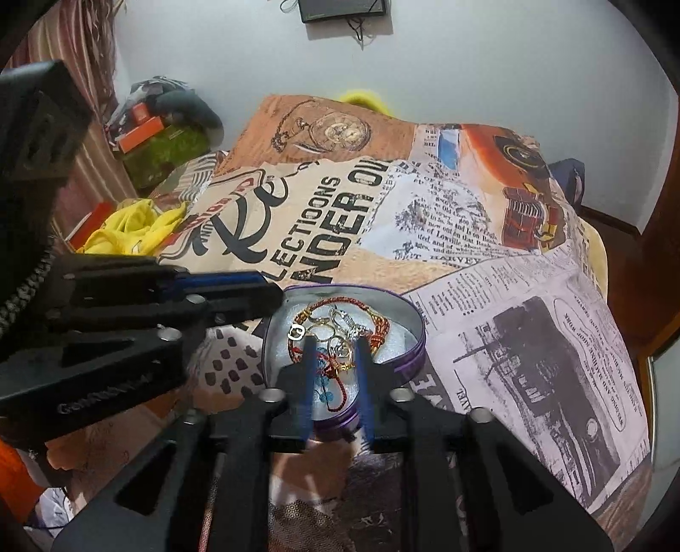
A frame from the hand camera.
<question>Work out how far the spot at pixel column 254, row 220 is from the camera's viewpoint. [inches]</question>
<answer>11.1 in.</answer>
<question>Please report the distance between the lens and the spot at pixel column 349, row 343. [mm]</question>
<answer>155 mm.</answer>
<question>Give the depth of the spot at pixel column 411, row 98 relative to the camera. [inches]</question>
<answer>39.8 in.</answer>
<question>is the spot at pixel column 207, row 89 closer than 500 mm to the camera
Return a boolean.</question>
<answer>False</answer>
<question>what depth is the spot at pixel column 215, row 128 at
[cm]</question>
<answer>137.2 cm.</answer>
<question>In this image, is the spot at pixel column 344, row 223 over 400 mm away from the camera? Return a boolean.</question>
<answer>False</answer>
